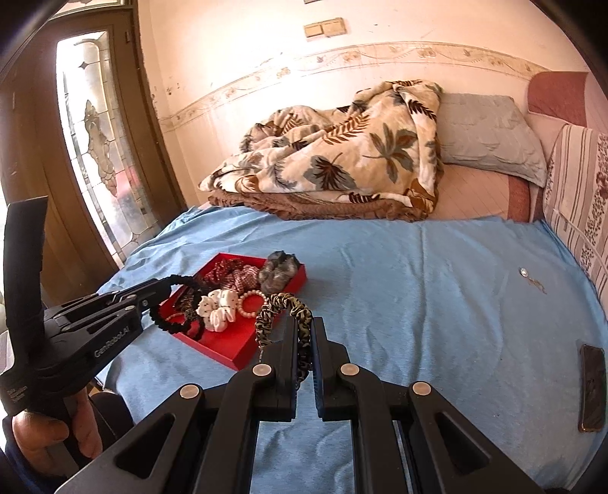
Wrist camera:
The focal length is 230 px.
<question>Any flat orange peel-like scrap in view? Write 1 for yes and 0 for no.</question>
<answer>0</answer>
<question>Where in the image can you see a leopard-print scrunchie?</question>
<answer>(273, 307)</answer>
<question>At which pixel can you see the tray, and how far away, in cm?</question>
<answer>(243, 355), 30.9 centimeters</answer>
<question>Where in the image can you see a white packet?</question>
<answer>I don't see a white packet.</answer>
